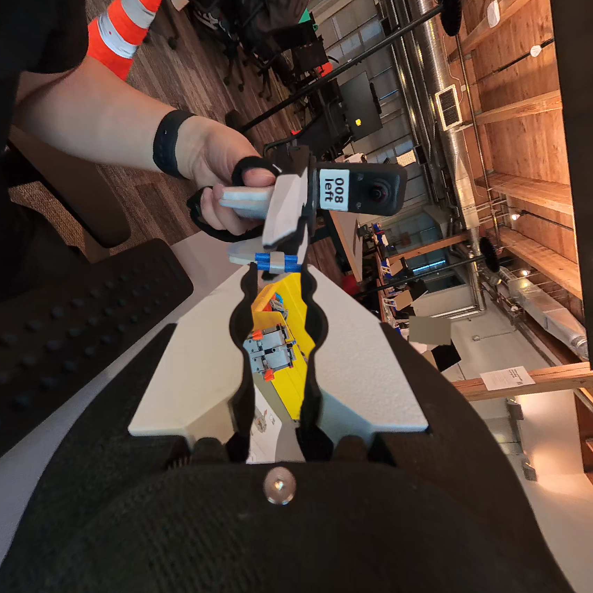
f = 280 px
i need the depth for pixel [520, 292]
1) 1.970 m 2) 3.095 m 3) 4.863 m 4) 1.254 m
3)
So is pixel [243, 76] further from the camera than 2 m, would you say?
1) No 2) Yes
2)
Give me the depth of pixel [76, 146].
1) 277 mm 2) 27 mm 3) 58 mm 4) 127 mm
1)
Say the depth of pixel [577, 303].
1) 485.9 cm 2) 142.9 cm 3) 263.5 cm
1)
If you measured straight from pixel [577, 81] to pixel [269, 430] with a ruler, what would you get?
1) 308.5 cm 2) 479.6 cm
1)
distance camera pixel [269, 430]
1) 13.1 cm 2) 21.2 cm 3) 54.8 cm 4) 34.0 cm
3)
